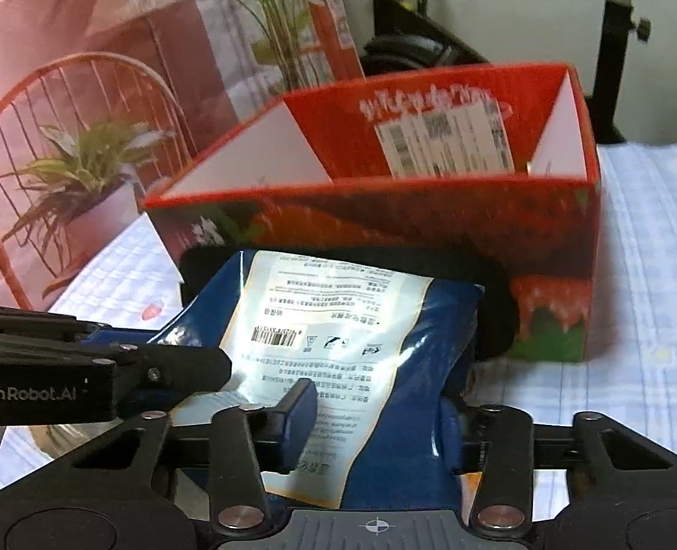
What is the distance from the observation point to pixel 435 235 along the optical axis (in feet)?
0.71

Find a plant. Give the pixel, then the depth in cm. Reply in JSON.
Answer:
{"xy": [79, 172], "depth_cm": 60.4}

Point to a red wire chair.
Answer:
(8, 136)

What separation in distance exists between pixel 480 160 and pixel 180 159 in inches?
21.81

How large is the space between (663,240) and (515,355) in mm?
175

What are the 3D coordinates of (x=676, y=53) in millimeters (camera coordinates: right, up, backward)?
(850, 581, -777)

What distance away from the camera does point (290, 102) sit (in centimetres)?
44.9

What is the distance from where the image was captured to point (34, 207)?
1.827ft

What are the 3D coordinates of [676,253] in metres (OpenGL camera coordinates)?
(0.259, 0.018, -0.269)

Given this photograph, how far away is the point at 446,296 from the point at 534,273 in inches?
2.99

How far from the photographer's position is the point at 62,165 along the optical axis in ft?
1.90

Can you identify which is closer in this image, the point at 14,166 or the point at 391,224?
the point at 391,224

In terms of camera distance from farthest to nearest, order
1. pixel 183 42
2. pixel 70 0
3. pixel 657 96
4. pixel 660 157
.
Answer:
pixel 657 96
pixel 183 42
pixel 70 0
pixel 660 157

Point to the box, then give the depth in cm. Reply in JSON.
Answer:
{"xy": [393, 201], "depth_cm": 21.5}

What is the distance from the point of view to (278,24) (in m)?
0.81

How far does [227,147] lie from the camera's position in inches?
14.99

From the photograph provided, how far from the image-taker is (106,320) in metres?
0.44

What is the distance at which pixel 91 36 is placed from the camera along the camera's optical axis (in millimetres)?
552

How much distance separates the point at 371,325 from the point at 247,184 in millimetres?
271

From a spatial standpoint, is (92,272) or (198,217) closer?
(198,217)
